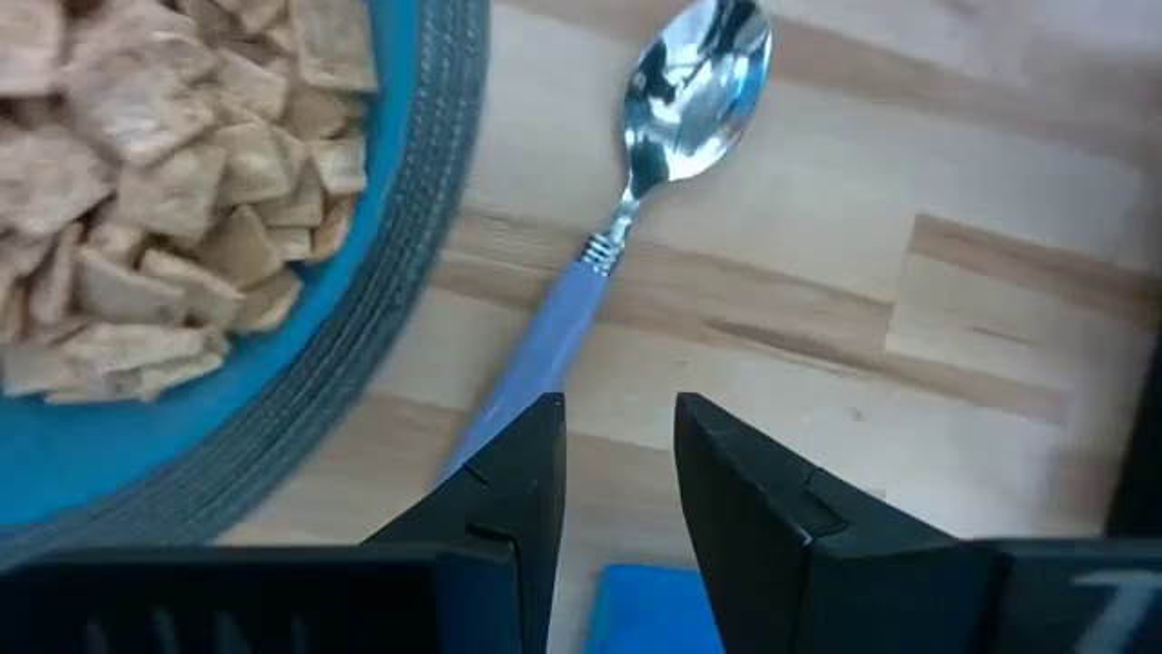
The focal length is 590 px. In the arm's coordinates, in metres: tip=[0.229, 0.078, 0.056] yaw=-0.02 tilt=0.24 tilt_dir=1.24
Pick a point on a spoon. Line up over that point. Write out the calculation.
Spoon: at (636, 189)
Spot straight below the gripper: (599, 359)
Gap right in the picture ≈ 0.010 m
Gap up in the picture ≈ 0.050 m
Picture right, in the arm's axes = (cos(yaw), sin(yaw)) = (cos(-0.02), sin(-0.02)) = (1.000, -0.020)
Picture up, in the arm's axes = (-sin(yaw), cos(yaw)) = (0.020, 1.000)
Move = gap right × picture right + gap up × picture up = 0.010 × (1.000, -0.020) + 0.050 × (0.020, 1.000) = (0.011, 0.050) m
Goal = tip + move = (0.229, 0.078) + (0.011, 0.050) = (0.240, 0.128) m
Distance to move = √(0.011² + 0.050²) = 0.051 m
Already lined up (within 0.02 m)? 0.051 ≥ 0.02, so no
